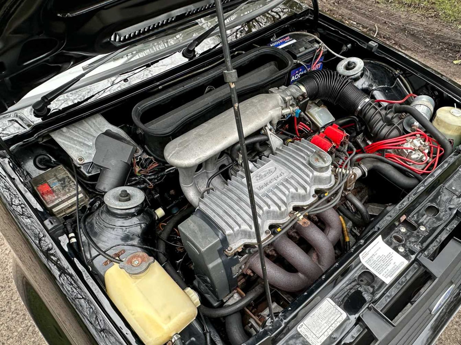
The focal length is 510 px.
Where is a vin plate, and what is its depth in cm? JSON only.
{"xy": [321, 322], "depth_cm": 118.1}
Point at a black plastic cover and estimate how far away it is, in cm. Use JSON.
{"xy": [208, 96], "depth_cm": 152.0}
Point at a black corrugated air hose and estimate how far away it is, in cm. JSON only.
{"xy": [351, 101], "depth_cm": 166.2}
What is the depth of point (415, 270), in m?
1.298
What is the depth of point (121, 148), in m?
1.449
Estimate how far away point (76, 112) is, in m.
1.493
